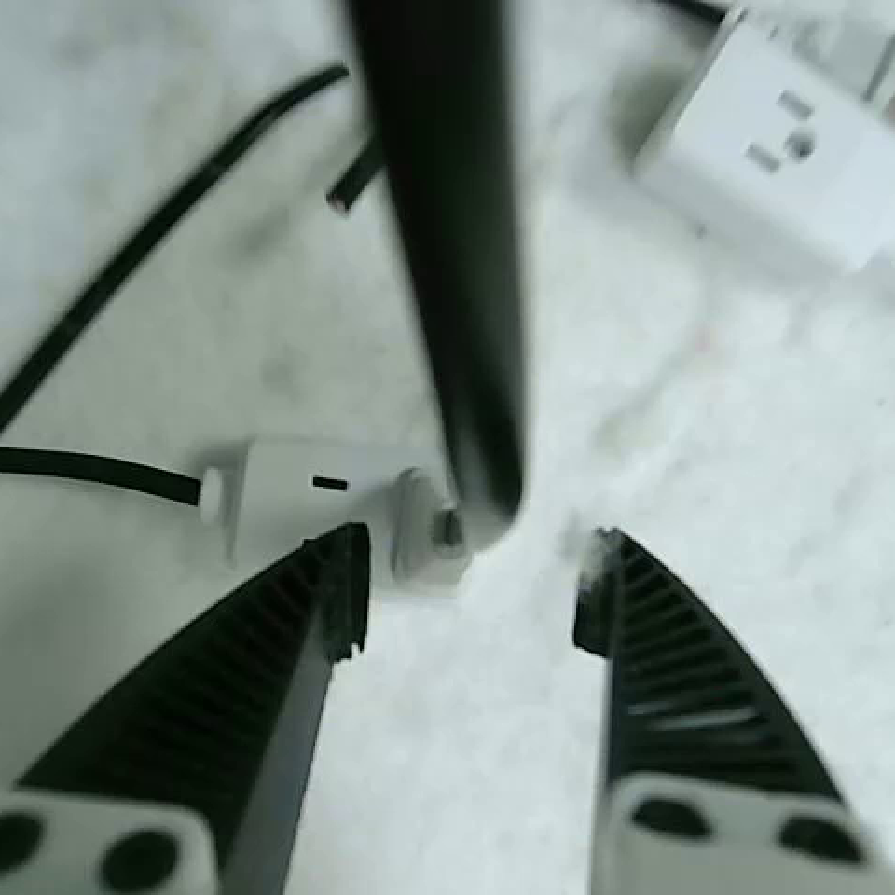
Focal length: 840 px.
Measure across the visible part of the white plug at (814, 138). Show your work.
Physical size ≈ 5.3 cm
Endpoints: (747, 249), (877, 38)
Size in the image = √((877 - 747)² + (249 - 38)²) = 248 px
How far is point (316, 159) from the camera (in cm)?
17.2
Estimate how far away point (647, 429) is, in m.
0.174
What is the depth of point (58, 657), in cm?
16.8
